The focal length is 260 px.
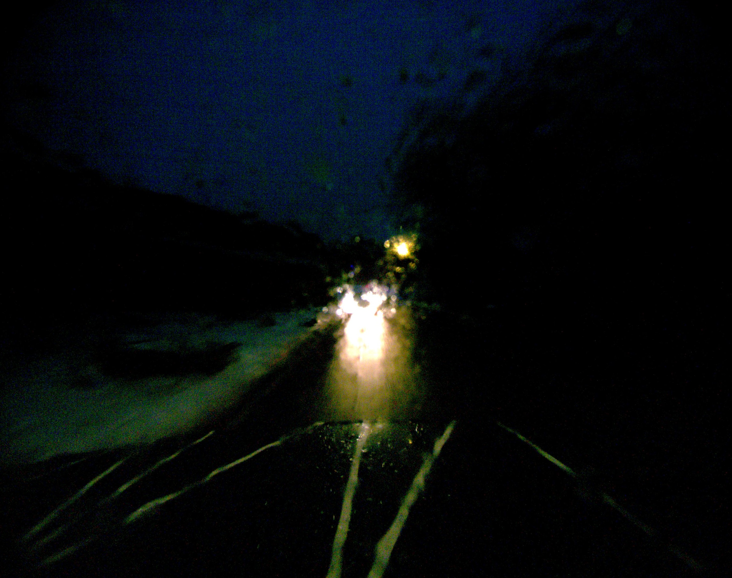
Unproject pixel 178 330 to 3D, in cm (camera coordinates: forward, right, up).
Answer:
(979, -718, -147)

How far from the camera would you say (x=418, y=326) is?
944 cm

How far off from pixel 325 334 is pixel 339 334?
52 cm

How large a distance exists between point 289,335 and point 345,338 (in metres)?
2.05

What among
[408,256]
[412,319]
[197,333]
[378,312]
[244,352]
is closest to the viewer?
[244,352]

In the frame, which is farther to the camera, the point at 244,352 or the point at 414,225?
the point at 414,225

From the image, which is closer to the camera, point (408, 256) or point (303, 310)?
point (303, 310)

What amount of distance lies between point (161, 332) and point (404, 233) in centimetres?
1098

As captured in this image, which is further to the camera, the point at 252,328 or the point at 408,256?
the point at 408,256

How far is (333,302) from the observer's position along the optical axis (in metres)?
29.7

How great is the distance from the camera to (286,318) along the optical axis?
14.5m

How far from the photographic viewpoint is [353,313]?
54.4 feet

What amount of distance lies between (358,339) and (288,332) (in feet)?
9.68

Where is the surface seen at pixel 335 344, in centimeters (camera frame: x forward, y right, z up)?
(800, -101, -164)

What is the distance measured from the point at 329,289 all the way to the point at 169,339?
69.7ft

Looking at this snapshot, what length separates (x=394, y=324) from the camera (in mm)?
9686

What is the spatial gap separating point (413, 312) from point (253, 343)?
9175 millimetres

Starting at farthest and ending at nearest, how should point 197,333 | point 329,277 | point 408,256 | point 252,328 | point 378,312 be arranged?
1. point 329,277
2. point 408,256
3. point 378,312
4. point 252,328
5. point 197,333

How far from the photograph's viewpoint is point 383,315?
13.0 m

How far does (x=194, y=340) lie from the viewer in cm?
807

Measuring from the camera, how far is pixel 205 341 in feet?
26.2

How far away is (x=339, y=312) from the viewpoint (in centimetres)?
1894

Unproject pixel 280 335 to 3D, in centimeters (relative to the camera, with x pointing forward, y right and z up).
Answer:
(925, -312, -156)
